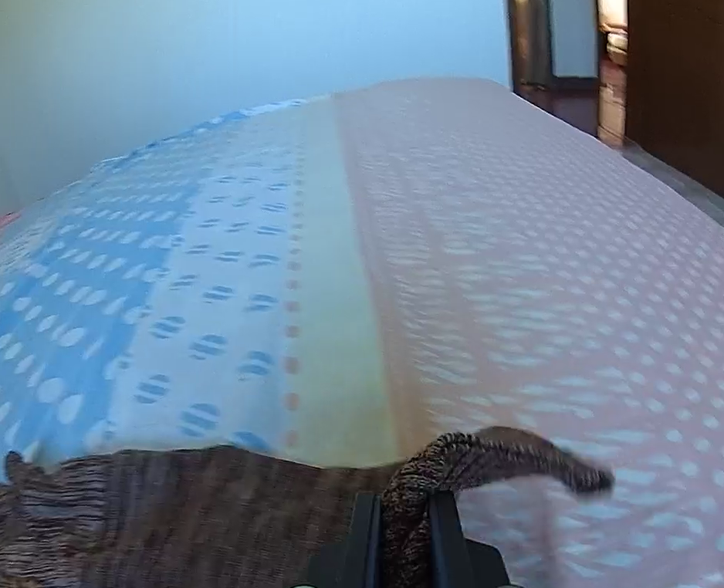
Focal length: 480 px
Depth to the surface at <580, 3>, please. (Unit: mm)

3060 mm

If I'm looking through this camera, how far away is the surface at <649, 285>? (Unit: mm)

329 mm

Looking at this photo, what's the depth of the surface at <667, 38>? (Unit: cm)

169.5 cm

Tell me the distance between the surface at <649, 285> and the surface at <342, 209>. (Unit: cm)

32.5 cm

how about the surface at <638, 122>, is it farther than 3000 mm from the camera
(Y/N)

N

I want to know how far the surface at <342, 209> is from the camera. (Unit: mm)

522 mm

